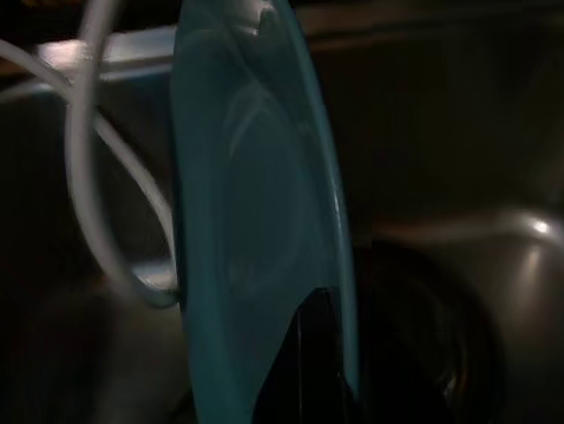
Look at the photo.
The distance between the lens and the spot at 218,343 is 21 centimeters.
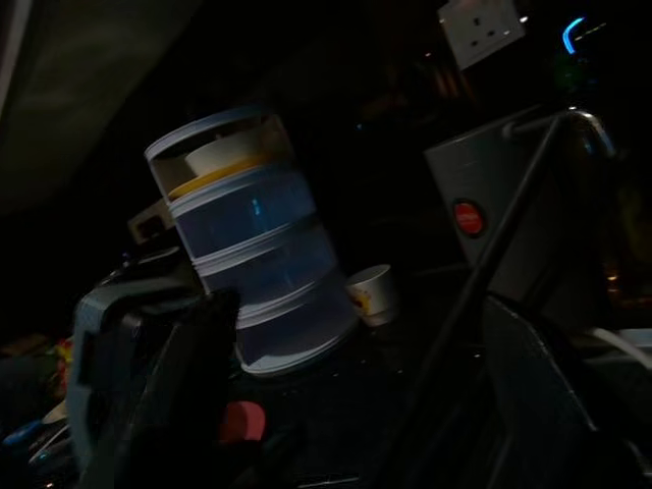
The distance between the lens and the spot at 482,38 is 50 centimeters.
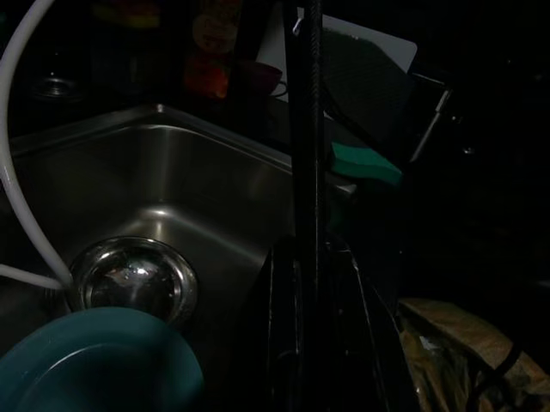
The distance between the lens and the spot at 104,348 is 37 centimeters.
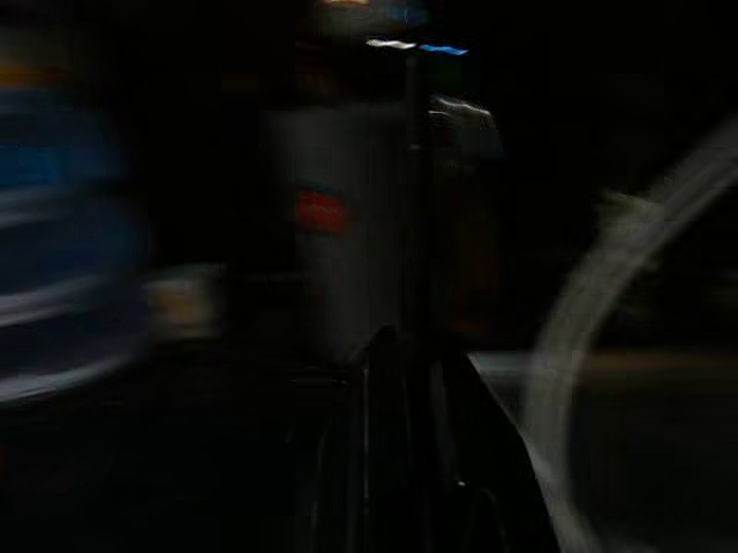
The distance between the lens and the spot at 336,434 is 7 centimeters.
